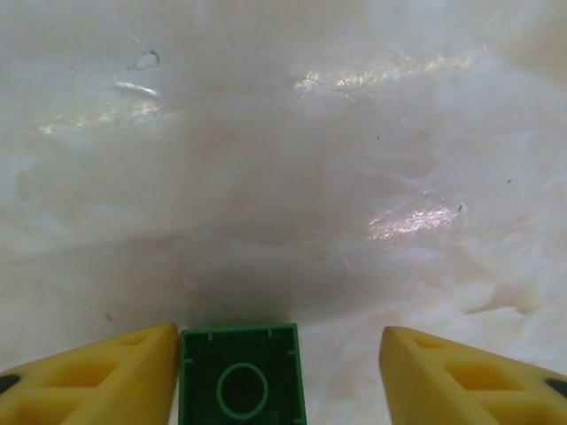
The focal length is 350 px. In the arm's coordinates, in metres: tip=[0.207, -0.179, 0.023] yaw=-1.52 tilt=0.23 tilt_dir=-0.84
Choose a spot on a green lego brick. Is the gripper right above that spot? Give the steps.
Green lego brick: pixel (241, 372)
Where the gripper would land: (279, 338)
Gap right in the picture ≈ -0.010 m
Gap up in the picture ≈ -0.006 m
Picture right, in the arm's axes = (cos(yaw), sin(yaw)) = (cos(-1.52), sin(-1.52)) = (0.051, -0.999)
Picture up, in the arm's axes = (-sin(yaw), cos(yaw)) = (0.999, 0.051)
Move = gap right · picture right + gap up · picture up = -0.010 · (0.051, -0.999) + (-0.006) · (0.999, 0.051) = (-0.007, 0.010) m
Goal = tip + move = (0.207, -0.179) + (-0.007, 0.010) = (0.200, -0.169) m
Length of the move = √((-0.007)² + 0.010²) = 0.012 m
Lined up (within 0.02 m)? 0.012 < 0.02, so yes
